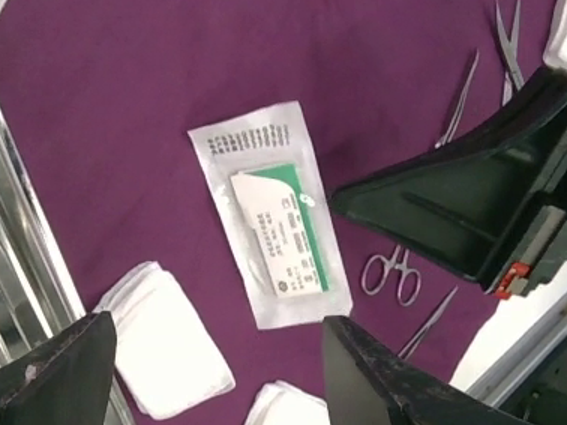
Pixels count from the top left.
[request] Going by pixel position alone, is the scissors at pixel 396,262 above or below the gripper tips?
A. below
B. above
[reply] B.
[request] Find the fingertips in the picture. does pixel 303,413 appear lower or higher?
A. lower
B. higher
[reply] A.
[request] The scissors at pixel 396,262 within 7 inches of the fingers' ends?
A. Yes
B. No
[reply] B.
